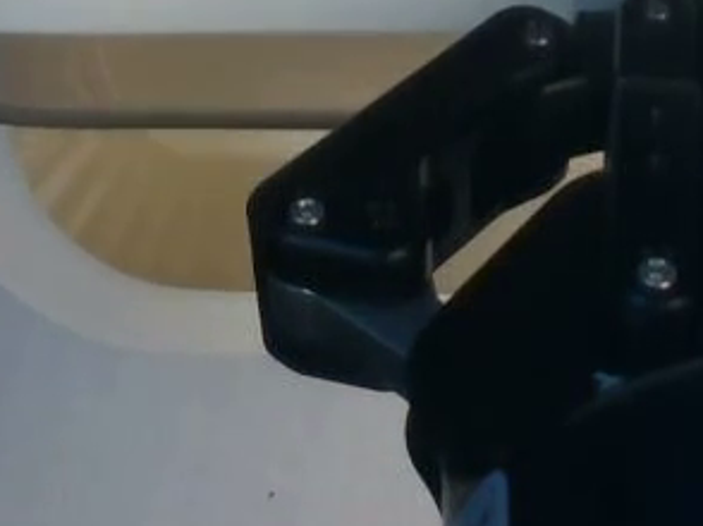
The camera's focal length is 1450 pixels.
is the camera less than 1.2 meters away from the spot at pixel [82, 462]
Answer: yes
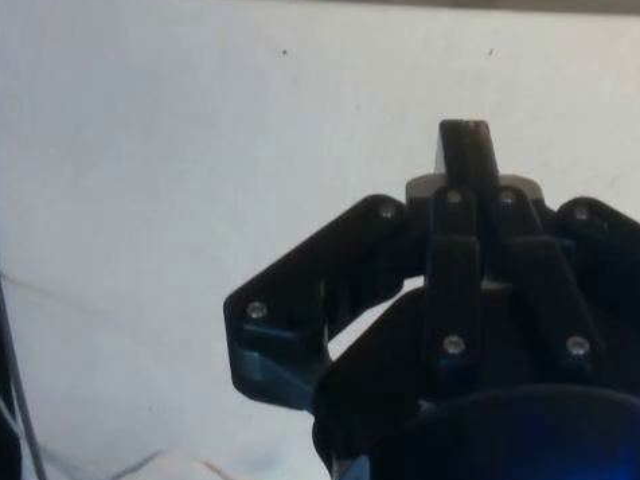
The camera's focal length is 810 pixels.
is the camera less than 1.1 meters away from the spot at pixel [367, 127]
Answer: yes
